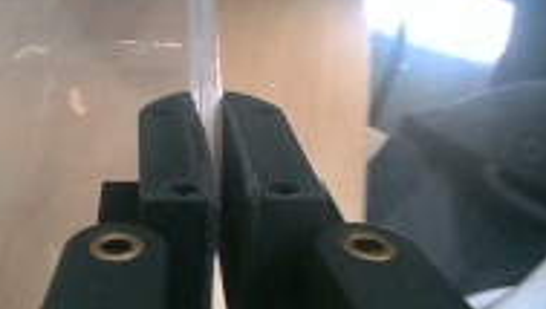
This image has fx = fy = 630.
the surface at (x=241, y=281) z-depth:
3 inches
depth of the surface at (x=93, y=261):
3 inches
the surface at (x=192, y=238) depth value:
3 inches
